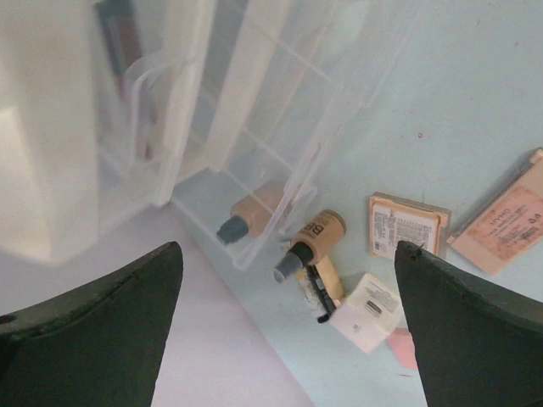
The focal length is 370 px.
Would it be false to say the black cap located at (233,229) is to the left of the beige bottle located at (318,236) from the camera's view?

No

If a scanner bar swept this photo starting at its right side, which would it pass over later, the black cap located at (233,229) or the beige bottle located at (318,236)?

The black cap

